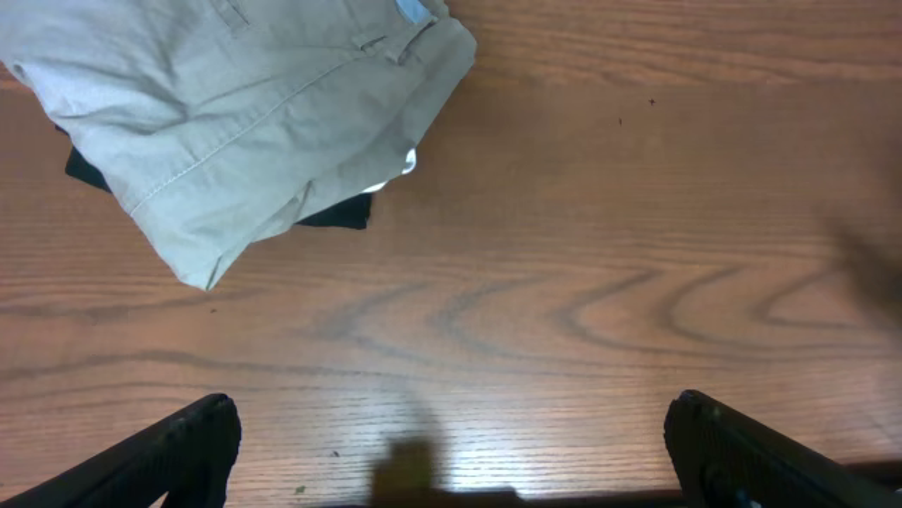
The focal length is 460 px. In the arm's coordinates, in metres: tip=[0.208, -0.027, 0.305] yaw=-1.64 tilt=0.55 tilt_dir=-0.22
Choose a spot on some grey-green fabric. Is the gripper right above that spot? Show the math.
Grey-green fabric: pixel (245, 107)
Spot straight below the gripper: (420, 322)
Offset right in the picture: about -0.111 m
Offset up in the picture: about 0.138 m
Picture right, in the arm's axes = (cos(yaw), sin(yaw)) = (cos(-1.64), sin(-1.64)) = (-0.069, -0.998)
Picture up, in the arm's axes = (-sin(yaw), cos(yaw)) = (0.998, -0.069)
Move = offset right * picture right + offset up * picture up = -0.111 * (-0.069, -0.998) + 0.138 * (0.998, -0.069) = (0.145, 0.101) m
New position = tip + move = (0.208, -0.027) + (0.145, 0.101) = (0.353, 0.074) m
Distance to move = sqrt(0.145^2 + 0.101^2) = 0.177 m
Lined up (within 0.02 m)? 0.177 >= 0.02, so no
